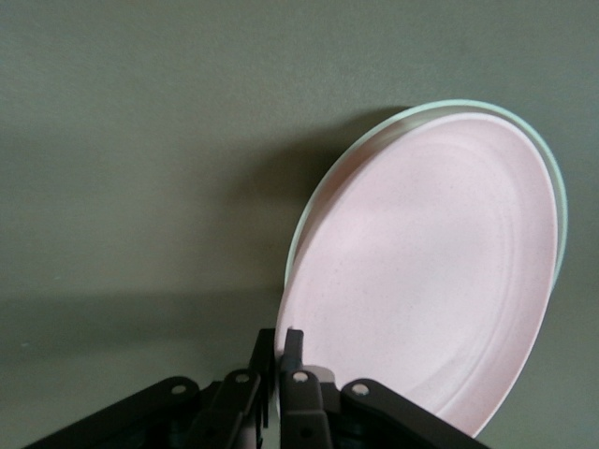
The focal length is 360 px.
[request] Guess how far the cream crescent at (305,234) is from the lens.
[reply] The distance from the camera to the cream crescent at (305,234) is 16.8 cm.
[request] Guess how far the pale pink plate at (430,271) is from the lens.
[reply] The distance from the camera to the pale pink plate at (430,271) is 21.4 cm.
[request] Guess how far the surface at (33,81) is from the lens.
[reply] The distance from the camera to the surface at (33,81) is 14.9 cm.
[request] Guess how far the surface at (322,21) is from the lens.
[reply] The distance from the camera to the surface at (322,21) is 17.7 cm.
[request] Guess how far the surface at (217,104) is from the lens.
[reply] The distance from the camera to the surface at (217,104) is 17.3 cm.
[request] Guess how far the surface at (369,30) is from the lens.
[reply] The distance from the camera to the surface at (369,30) is 18.5 cm.
